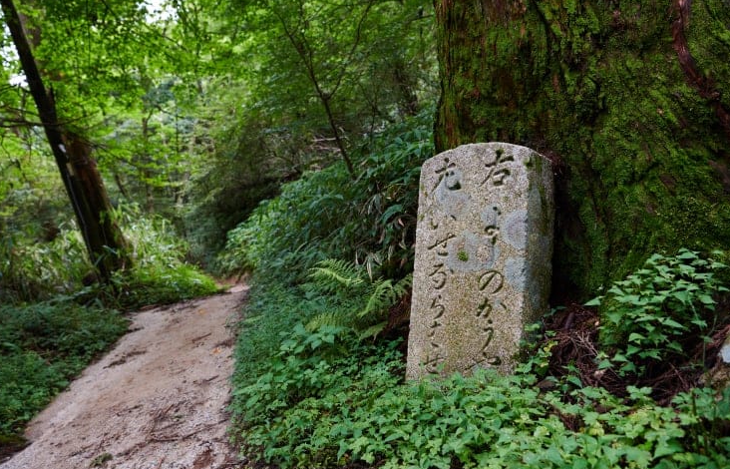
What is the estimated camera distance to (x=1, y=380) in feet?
14.4

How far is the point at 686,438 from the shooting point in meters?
1.55

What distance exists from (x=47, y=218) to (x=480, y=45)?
14317mm

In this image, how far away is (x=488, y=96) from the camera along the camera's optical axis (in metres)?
3.04

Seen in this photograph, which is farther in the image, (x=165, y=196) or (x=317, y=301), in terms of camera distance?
(x=165, y=196)

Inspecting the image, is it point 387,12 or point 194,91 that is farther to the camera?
point 194,91

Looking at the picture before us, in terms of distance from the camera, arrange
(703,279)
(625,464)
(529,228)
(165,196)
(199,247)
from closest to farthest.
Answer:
(625,464) < (703,279) < (529,228) < (199,247) < (165,196)

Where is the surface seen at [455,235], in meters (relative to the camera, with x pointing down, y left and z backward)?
(0.01, -0.54, -2.77)

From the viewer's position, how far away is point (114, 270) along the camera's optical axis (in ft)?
26.5

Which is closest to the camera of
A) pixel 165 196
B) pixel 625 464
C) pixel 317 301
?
pixel 625 464

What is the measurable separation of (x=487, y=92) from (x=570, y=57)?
53 centimetres

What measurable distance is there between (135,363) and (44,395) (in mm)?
860

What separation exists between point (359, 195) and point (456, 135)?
7.28 ft

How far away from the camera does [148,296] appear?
794 cm

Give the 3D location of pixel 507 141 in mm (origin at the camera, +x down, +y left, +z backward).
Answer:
(-601, -916, -2998)

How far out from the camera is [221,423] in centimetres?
311

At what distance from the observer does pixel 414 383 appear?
2.60 m

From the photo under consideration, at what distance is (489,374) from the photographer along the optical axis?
7.74 feet

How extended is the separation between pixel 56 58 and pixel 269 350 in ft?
20.8

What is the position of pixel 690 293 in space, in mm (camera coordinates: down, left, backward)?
(252, -1382, -1977)

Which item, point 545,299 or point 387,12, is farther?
point 387,12

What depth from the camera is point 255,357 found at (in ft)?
12.6

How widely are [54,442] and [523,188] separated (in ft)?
12.4
